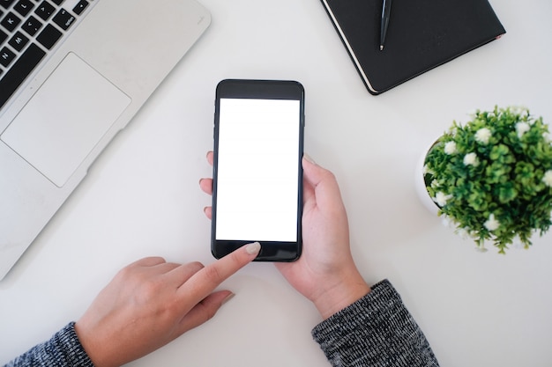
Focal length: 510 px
Taking its longest dimension, the black smartphone at pixel [258, 167] measures about 15.6 cm.
The real-world width of the black smartphone at pixel [258, 167] is close to 7.6 cm.
The black smartphone at pixel [258, 167] has a depth from the camera of 44.2 cm.
